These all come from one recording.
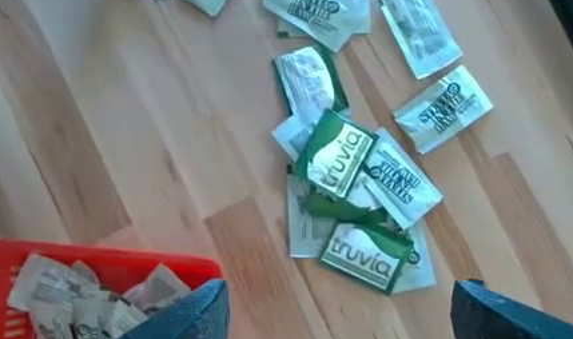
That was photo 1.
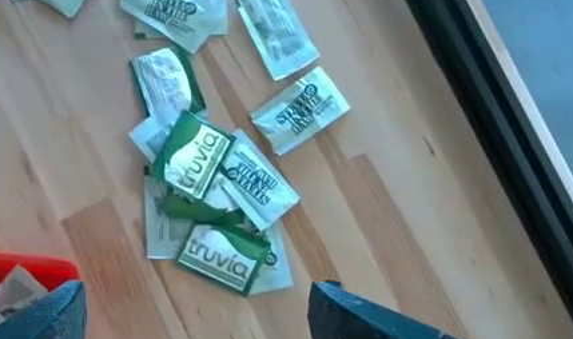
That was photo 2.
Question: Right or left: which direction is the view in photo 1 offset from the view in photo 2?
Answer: Left.

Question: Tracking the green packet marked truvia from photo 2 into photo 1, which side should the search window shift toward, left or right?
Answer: Right.

